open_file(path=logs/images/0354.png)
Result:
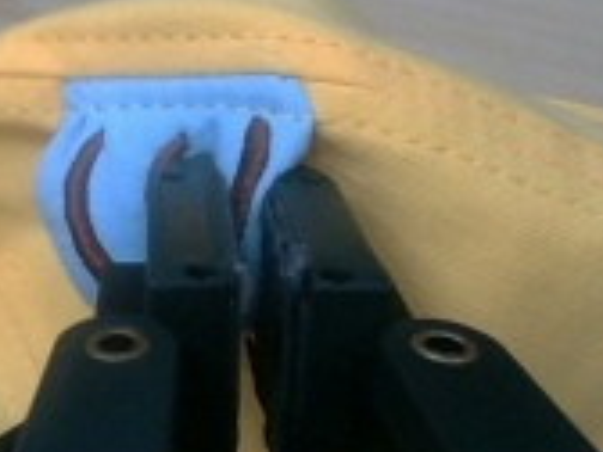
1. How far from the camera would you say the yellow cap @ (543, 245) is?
127 millimeters
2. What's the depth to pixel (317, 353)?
81 millimeters
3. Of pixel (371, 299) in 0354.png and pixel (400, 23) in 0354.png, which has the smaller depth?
Pixel (371, 299) in 0354.png
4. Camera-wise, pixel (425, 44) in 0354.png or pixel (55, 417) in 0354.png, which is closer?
Pixel (55, 417) in 0354.png
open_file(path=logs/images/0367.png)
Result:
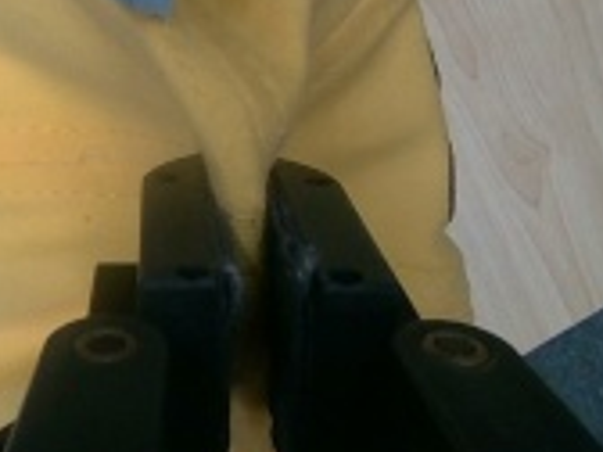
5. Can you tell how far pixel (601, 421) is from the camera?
1198 millimeters
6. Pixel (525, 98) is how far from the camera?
381 millimeters
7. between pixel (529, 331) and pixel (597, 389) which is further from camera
Pixel (597, 389)
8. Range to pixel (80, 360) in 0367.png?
69 millimeters
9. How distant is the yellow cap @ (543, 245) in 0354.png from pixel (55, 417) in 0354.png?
87 millimeters
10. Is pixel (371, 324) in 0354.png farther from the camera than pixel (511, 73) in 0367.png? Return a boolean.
False
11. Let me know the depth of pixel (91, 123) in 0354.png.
116 millimeters
